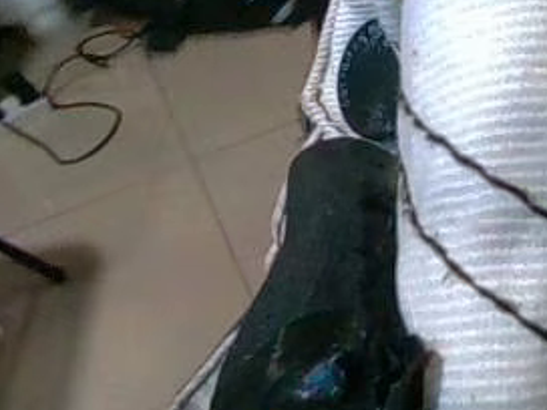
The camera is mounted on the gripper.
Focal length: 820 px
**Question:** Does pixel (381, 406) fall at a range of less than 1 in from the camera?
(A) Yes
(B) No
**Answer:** (B)

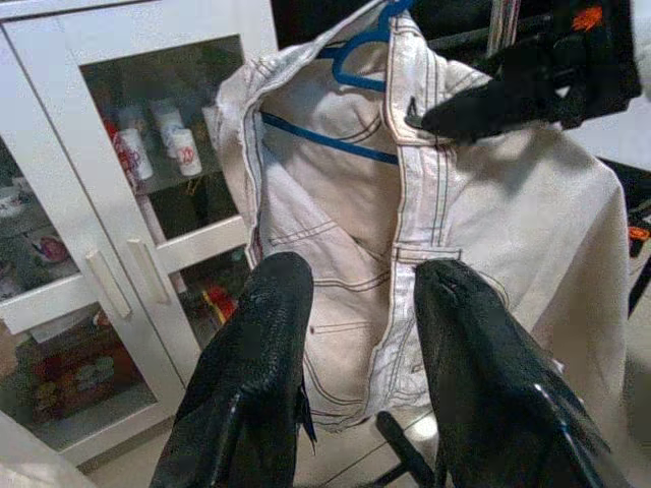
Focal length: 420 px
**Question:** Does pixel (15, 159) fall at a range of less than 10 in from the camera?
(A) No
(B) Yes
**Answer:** (A)

